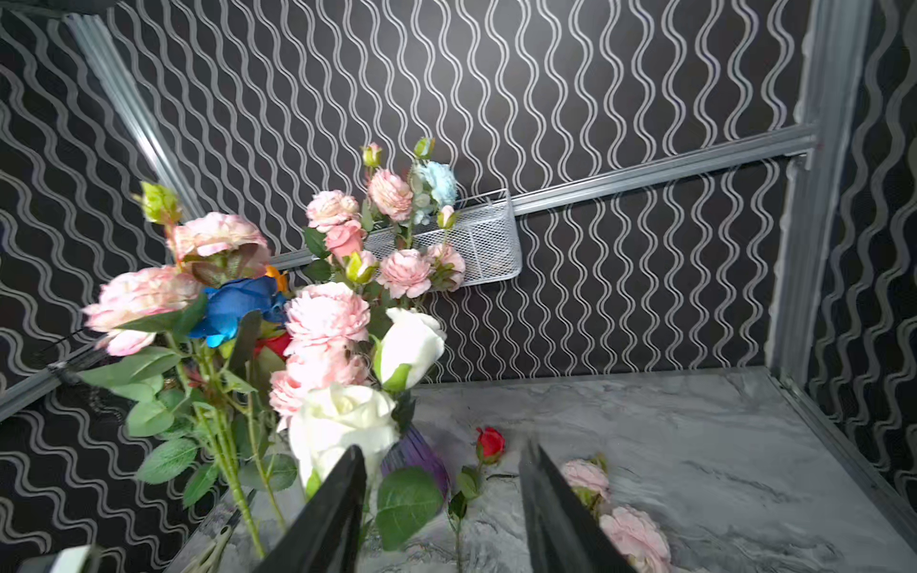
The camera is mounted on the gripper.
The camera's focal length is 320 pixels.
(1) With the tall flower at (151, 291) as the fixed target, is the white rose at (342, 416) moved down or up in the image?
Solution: up
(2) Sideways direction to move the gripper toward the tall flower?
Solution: left
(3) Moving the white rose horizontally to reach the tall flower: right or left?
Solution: left
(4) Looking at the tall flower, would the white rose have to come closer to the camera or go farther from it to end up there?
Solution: farther
